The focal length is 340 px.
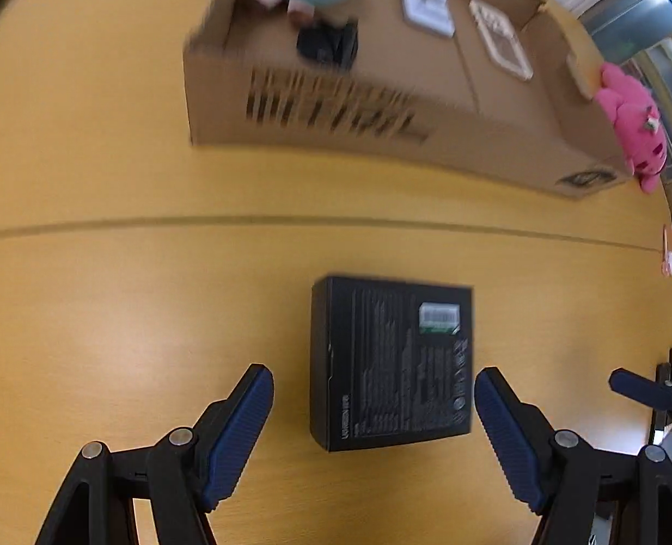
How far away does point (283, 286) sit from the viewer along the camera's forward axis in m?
0.211

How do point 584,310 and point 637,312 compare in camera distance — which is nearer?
point 584,310

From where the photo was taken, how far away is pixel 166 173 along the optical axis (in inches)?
7.88

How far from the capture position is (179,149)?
0.673 ft

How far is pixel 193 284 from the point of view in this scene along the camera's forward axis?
0.194 m

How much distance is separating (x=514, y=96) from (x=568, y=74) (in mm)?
115

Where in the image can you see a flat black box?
(391, 362)

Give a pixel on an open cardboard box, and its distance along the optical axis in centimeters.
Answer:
(371, 120), 19.4 centimeters

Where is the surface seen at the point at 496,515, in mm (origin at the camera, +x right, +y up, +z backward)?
(141, -228, -221)

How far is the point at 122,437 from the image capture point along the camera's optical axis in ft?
0.521

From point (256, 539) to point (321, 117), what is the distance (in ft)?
0.922

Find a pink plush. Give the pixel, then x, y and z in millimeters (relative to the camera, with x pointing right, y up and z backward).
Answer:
(635,120), at (503, 269, -350)

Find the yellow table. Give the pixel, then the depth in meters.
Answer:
(99, 283), 0.175 meters

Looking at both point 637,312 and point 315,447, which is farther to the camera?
point 637,312

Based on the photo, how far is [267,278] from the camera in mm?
209

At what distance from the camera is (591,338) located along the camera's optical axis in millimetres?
297

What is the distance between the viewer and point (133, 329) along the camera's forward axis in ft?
0.584

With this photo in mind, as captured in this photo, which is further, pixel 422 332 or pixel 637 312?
pixel 637 312

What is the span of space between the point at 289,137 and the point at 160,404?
191 mm

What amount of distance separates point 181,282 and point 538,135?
26.6 centimetres

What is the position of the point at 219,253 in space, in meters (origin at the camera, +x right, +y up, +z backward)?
(-0.074, 0.012, -0.203)
